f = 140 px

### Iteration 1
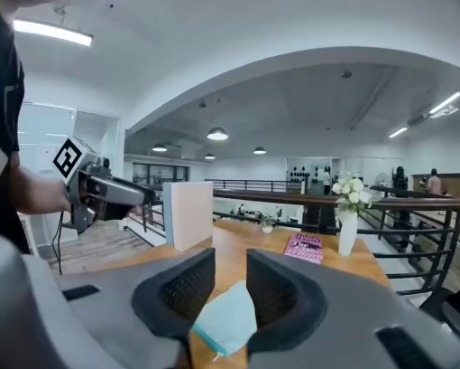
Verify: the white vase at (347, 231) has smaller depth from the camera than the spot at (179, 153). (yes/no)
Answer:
yes
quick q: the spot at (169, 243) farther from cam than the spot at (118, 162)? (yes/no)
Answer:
no
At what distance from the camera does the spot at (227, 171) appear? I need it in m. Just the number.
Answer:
6.74
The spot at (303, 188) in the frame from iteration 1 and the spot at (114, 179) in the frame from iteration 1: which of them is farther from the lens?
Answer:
spot at (303, 188) in the frame from iteration 1

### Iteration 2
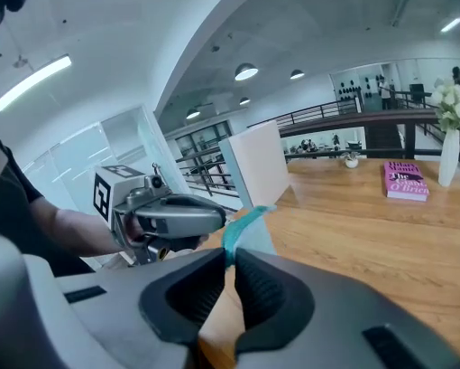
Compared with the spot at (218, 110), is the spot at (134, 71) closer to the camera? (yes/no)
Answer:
yes
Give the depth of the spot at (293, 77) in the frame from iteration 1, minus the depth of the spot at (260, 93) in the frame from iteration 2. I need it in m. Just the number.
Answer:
-2.71

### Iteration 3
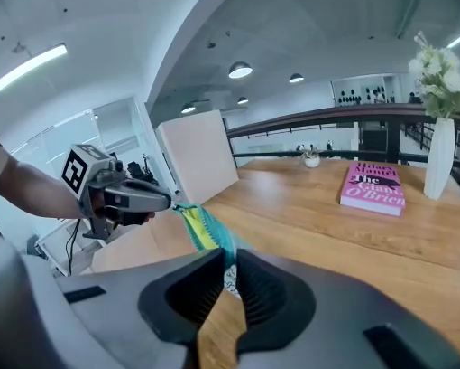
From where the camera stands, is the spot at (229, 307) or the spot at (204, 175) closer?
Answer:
spot at (229, 307)
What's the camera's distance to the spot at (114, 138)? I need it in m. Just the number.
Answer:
3.42
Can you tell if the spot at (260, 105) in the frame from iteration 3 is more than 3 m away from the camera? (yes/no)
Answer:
yes
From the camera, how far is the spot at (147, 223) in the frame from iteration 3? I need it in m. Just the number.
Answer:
0.49
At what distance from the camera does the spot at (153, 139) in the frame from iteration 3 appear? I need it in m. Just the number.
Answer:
2.50
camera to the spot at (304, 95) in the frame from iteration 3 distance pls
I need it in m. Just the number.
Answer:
4.19
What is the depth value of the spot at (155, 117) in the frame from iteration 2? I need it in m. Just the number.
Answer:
2.61
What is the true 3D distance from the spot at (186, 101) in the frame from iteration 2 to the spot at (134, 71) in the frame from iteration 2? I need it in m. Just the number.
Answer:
2.68
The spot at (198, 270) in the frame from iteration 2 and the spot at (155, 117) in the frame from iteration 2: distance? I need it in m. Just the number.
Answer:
3.37
